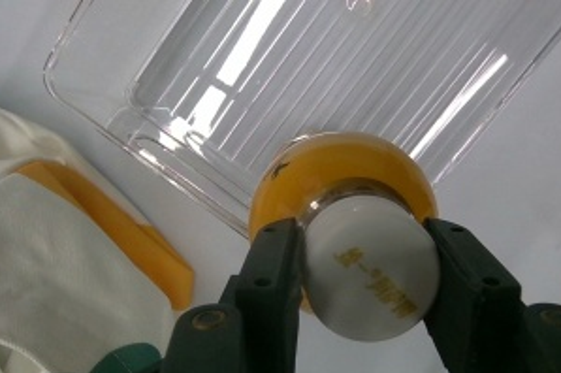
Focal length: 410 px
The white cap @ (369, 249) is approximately 2.9 cm in width.
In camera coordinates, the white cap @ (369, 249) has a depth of 8.8 cm.
